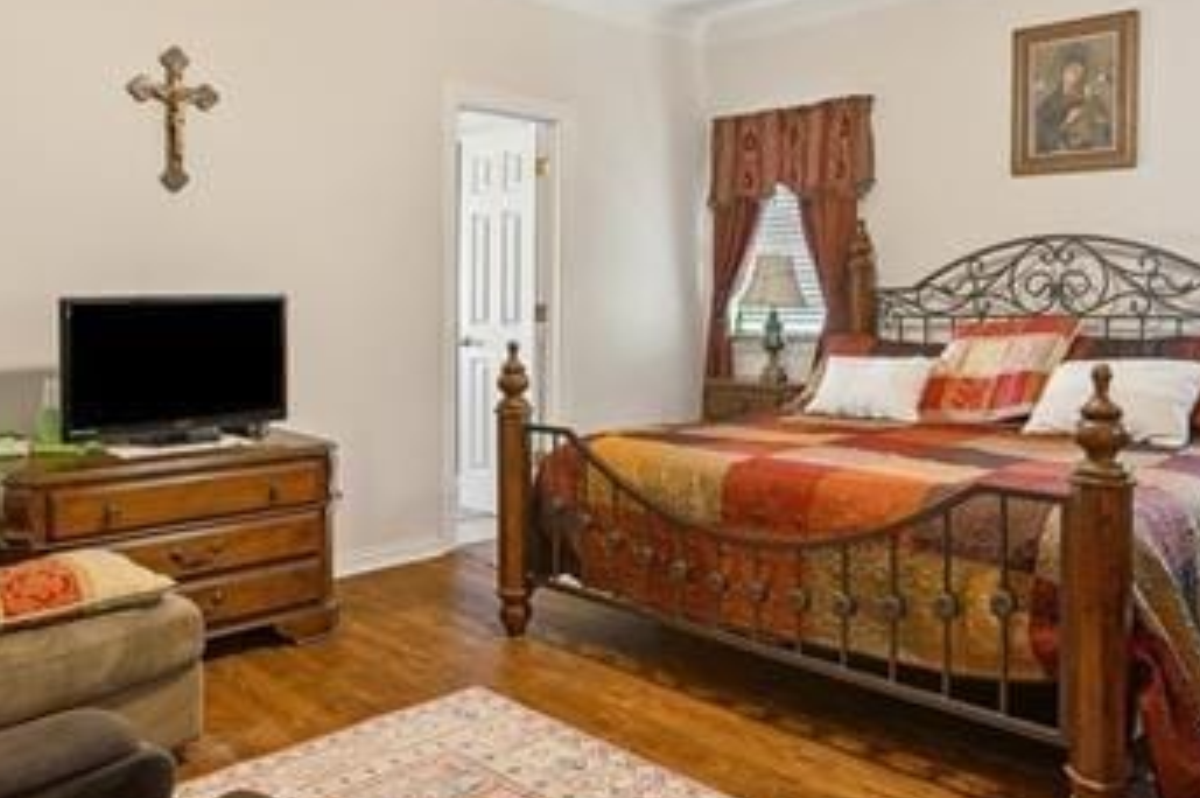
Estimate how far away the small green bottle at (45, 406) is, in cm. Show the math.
Edges: (46, 375), (47, 447)
Physical size ≈ 25.2 cm
Size in the image = √((47 - 46)² + (447 - 375)²) = 72 px
Focal length ≈ 1040 px
Depth = focal length · physical size / size in the image = 1040 · 25.2 / 72 = 364.0 cm
